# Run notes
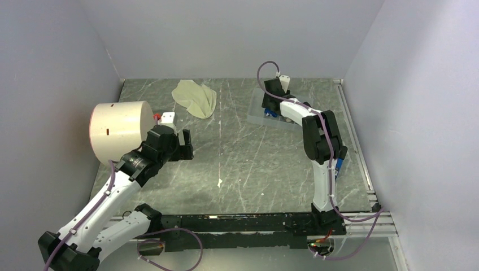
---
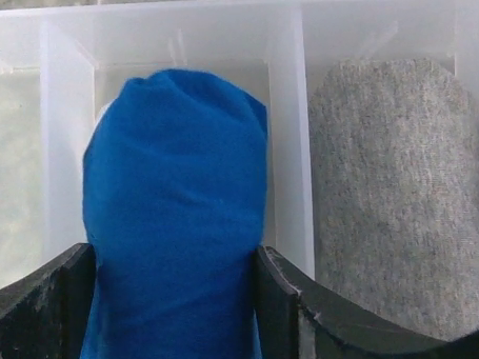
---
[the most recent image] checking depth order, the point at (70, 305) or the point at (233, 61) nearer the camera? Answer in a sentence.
When the point at (70, 305) and the point at (233, 61) are compared by distance to the camera, the closer is the point at (70, 305).
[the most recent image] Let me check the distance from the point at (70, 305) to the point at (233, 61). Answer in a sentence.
The point at (233, 61) lies at a distance from the point at (70, 305) of about 0.107 m.
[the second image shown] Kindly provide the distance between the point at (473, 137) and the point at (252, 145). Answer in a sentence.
Measured point to point, the point at (473, 137) and the point at (252, 145) are 0.072 m apart.
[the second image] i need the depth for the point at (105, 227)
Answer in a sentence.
Along the camera's viewing axis, the point at (105, 227) is 0.134 m out.
